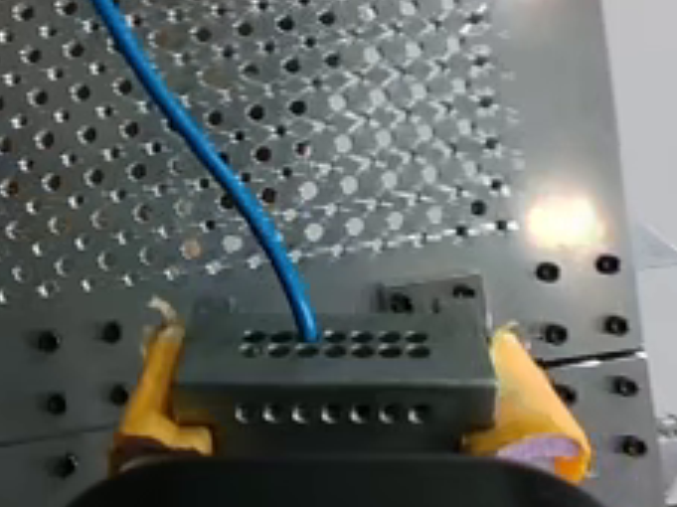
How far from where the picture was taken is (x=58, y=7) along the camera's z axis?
1.371 feet

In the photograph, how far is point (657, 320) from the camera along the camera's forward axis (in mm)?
460

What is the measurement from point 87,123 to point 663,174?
28.3cm

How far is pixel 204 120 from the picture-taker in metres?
0.423

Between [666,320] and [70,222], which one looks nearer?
[70,222]

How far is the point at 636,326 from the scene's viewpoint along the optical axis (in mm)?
439

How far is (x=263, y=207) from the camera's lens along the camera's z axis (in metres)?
0.428

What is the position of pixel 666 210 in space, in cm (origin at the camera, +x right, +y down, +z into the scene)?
(16.4, -2.2, 45.5)

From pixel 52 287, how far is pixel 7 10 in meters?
0.131

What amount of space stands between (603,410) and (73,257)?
266mm

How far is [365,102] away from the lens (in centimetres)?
42.7

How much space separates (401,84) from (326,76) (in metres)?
0.036

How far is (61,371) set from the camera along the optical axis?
0.426 meters

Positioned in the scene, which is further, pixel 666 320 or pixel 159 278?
pixel 666 320

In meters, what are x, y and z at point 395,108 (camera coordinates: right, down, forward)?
(0.027, -0.069, 0.428)

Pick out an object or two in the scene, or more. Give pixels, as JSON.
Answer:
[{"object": "connector", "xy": [335, 377]}]

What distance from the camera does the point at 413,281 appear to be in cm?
43.2
